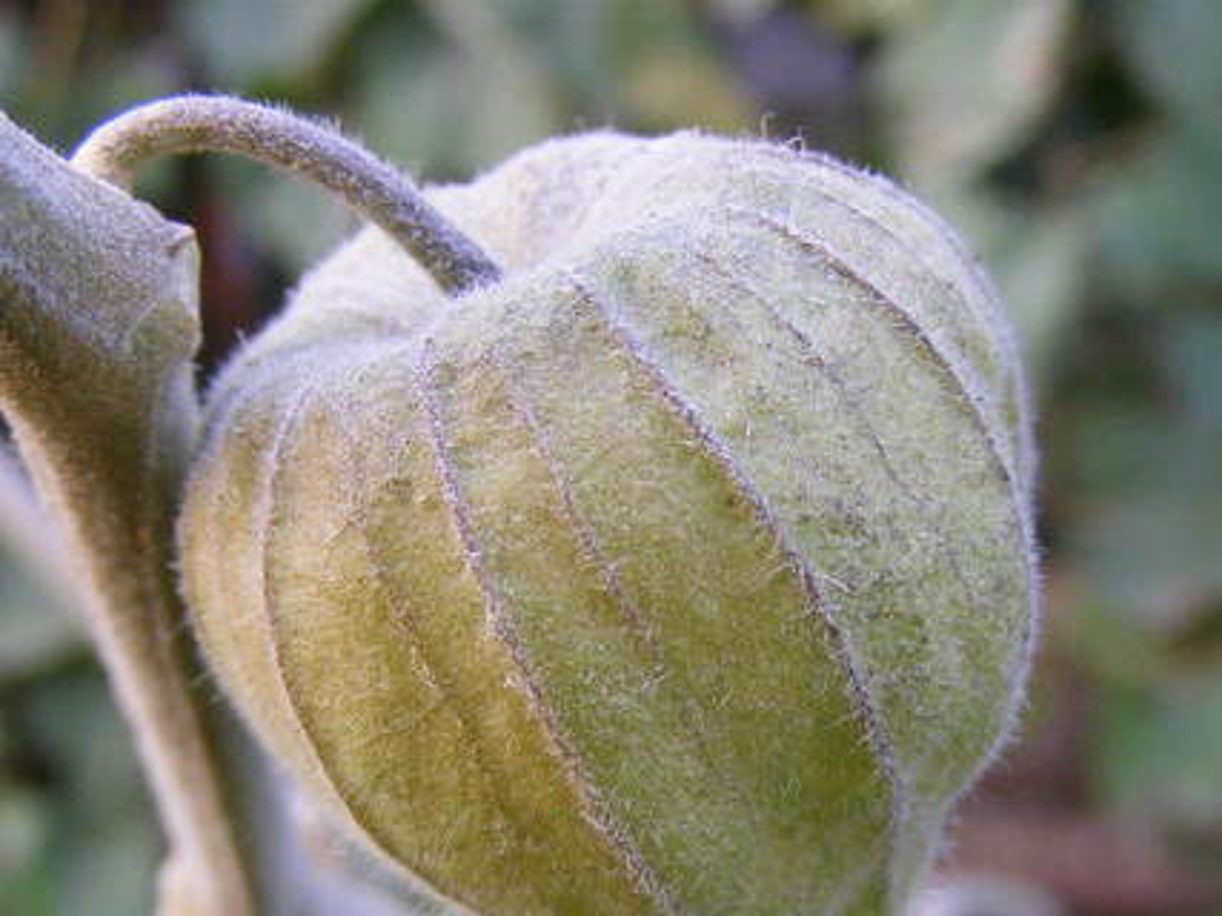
(1) Estimate how far from the lens the fuzzy stem at pixel (296, 158) is.
[A] 27.9 centimeters
[B] 8.8 centimeters
[C] 4.9 centimeters
[D] 15.7 centimeters
Solution: B
(2) The small unripe husk at pixel (633, 548) — depth?
[A] 8.9 centimeters
[B] 4.4 centimeters
[C] 2.2 centimeters
[D] 1.1 centimeters
Solution: A
(3) Depth estimate for pixel (791, 808), please.
[A] 5.5 centimeters
[B] 9.4 centimeters
[C] 16.0 centimeters
[D] 27.2 centimeters
Solution: B
(4) Straight-line distance, the fuzzy stem at pixel (296, 158) to pixel (791, 808)?
[A] 13.6 centimeters
[B] 5.2 centimeters
[C] 3.2 centimeters
[D] 8.4 centimeters
Solution: C
